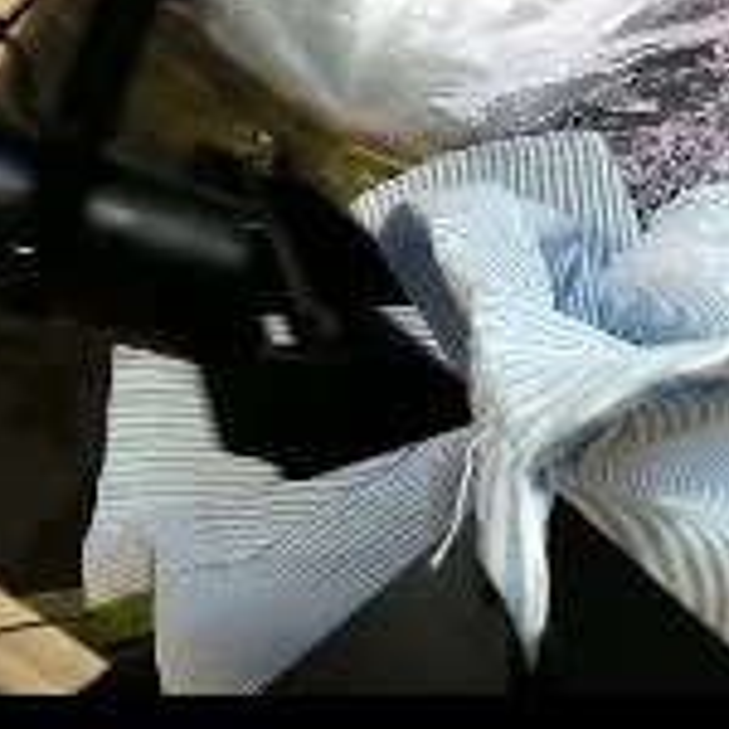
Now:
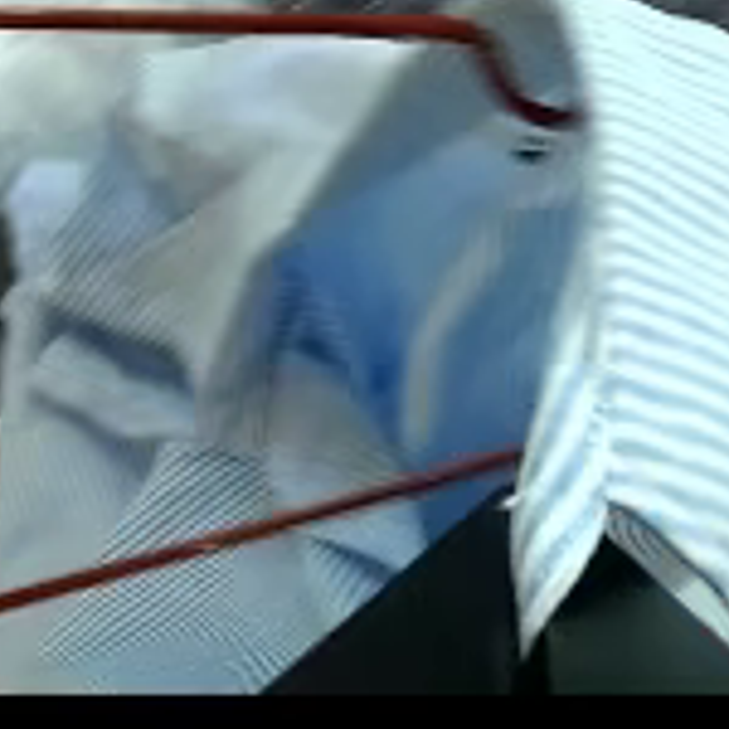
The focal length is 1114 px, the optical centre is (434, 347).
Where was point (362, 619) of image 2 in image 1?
on the gripper
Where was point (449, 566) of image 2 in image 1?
on the gripper
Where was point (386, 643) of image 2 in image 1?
on the gripper
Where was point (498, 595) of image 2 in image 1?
on the gripper
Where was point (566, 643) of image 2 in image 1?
on the gripper
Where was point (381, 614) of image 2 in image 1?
on the gripper
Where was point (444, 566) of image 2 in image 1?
on the gripper
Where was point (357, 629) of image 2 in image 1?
on the gripper
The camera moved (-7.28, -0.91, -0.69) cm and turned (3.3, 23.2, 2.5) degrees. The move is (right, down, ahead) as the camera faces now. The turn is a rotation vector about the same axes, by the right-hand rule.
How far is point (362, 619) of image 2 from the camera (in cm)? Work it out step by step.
Same point in image 1: it moves with the camera, so can't triangulate
Depth ≈ 11.8 cm
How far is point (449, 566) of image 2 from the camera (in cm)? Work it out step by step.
Same point in image 1: it moves with the camera, so can't triangulate
Depth ≈ 13.2 cm
